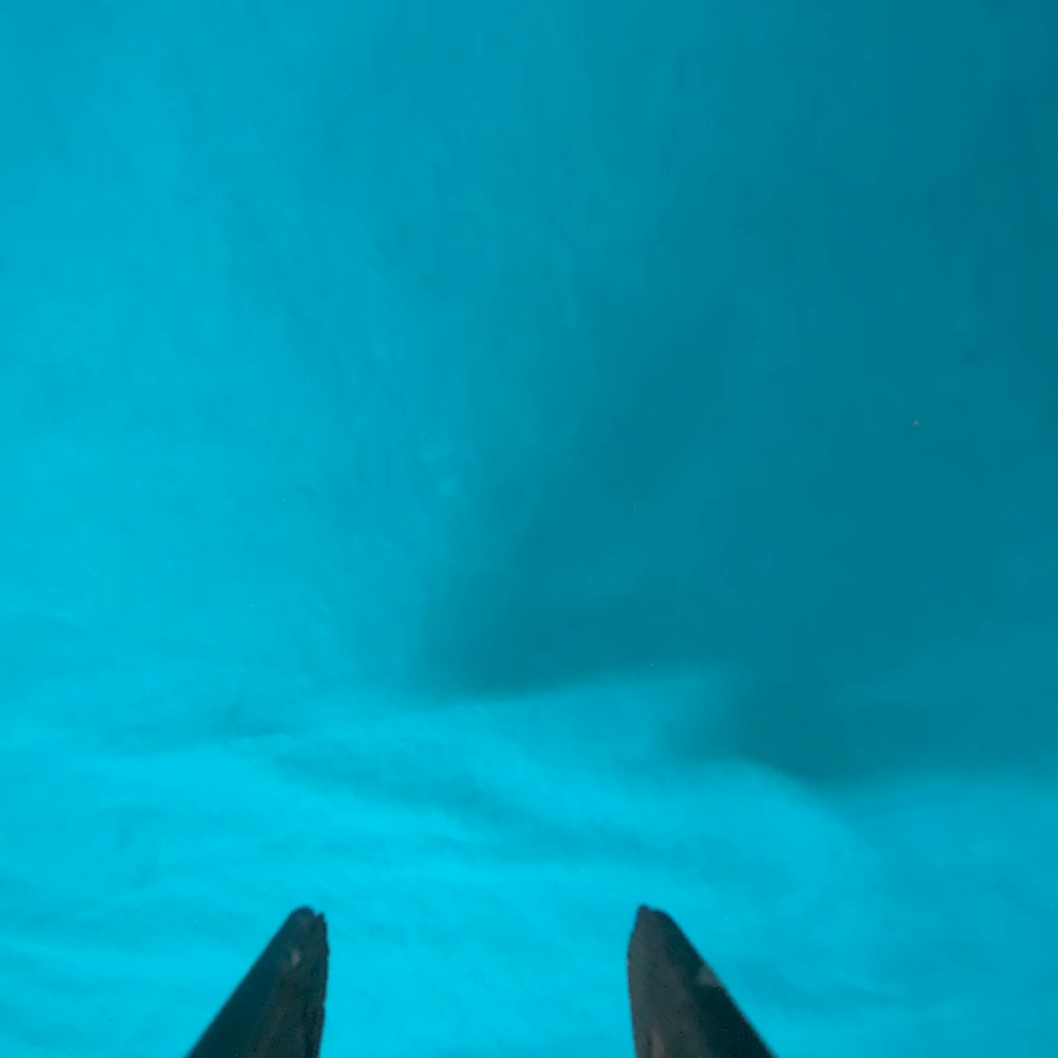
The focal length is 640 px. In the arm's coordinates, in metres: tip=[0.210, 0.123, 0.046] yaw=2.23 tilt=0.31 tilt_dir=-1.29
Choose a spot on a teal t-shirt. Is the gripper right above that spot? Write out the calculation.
Teal t-shirt: pixel (471, 476)
Spot straight below the gripper: (518, 774)
Gap right in the picture ≈ -0.010 m
Gap up in the picture ≈ 0.056 m
Picture right, in the arm's axes = (cos(yaw), sin(yaw)) = (cos(2.23), sin(2.23)) = (-0.612, 0.790)
Picture up, in the arm's axes = (-sin(yaw), cos(yaw)) = (-0.790, -0.612)
Move = gap right × picture right + gap up × picture up = -0.010 × (-0.612, 0.790) + 0.056 × (-0.790, -0.612) = (-0.038, -0.042) m
Goal = tip + move = (0.210, 0.123) + (-0.038, -0.042) = (0.172, 0.081) m
Distance to move = √((-0.038)² + (-0.042)²) = 0.057 m
Lined up (within 0.02 m)? 0.057 ≥ 0.02, so no
